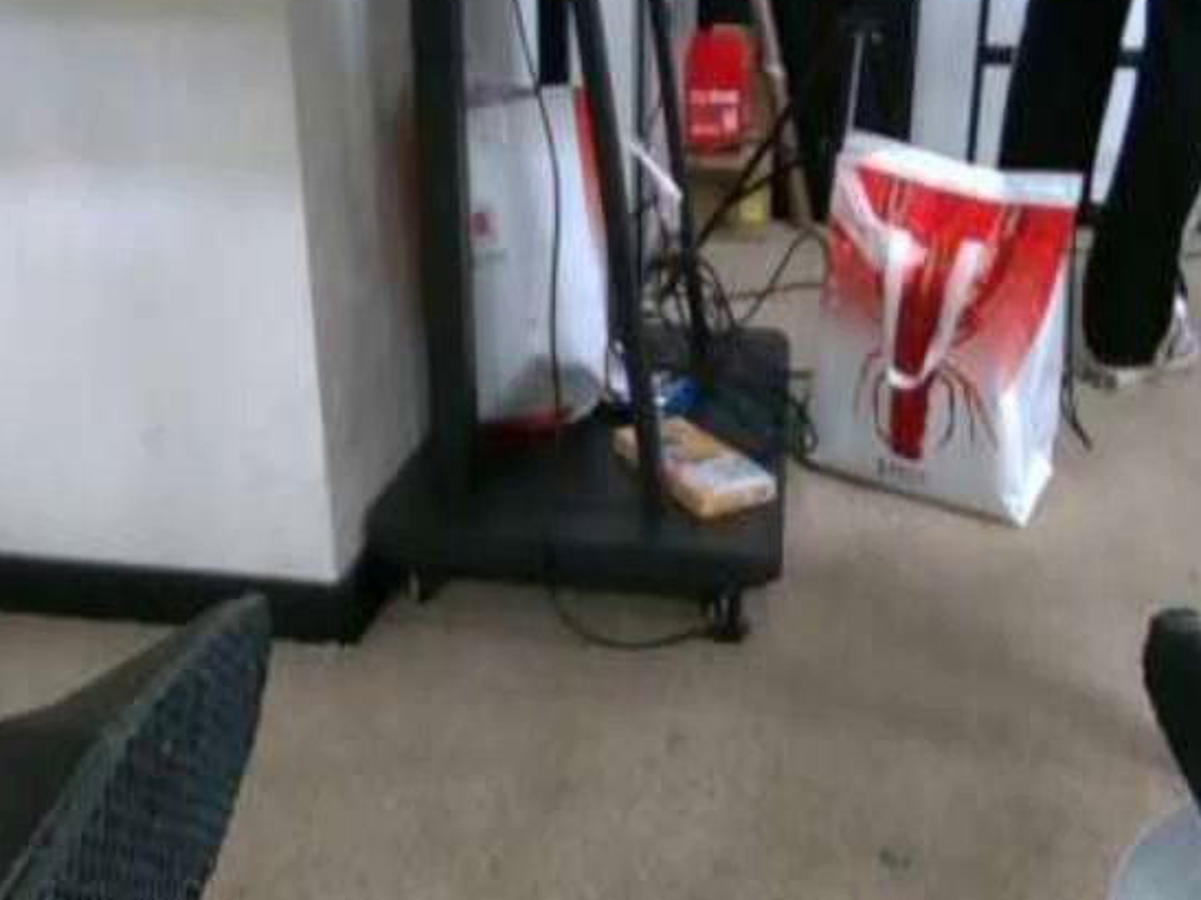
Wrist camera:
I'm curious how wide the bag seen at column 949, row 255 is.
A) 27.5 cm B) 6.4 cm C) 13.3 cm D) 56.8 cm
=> A
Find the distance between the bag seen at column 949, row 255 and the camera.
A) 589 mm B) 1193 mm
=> B
